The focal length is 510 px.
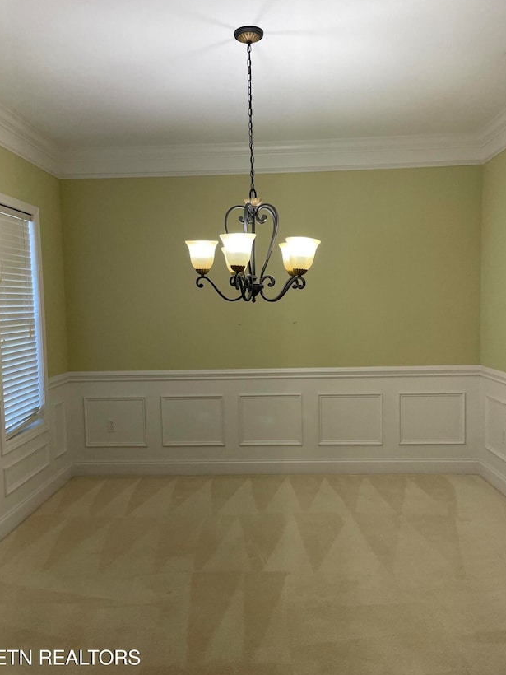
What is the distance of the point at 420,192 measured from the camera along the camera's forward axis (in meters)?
4.34

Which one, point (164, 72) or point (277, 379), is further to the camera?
point (277, 379)

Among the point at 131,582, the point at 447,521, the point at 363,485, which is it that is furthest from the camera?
the point at 363,485

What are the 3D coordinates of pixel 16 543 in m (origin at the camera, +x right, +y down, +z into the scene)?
(-1.55, 1.35, 3.36)

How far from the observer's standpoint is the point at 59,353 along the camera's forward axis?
173 inches

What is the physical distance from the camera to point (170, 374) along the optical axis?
14.9ft

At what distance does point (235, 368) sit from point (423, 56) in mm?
2720

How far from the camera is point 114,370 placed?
4559 mm

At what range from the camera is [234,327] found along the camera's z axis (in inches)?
177

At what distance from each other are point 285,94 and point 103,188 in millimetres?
1928

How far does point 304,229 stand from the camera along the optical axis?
4.41 meters

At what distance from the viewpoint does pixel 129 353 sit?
454cm

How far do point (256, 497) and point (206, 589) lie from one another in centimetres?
127

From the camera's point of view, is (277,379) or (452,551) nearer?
(452,551)

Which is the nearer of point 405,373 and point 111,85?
point 111,85

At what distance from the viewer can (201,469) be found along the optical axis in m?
4.57

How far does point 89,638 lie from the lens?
7.82 ft

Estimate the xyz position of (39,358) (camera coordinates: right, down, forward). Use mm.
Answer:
(-1673, 164, 4018)

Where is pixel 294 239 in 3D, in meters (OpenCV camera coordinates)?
(0.20, -0.46, 2.42)

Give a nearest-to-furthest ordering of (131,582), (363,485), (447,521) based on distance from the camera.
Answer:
(131,582), (447,521), (363,485)

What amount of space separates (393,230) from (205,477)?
2691 millimetres

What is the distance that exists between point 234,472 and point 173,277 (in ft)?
5.92

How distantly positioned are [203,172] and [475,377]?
293 centimetres
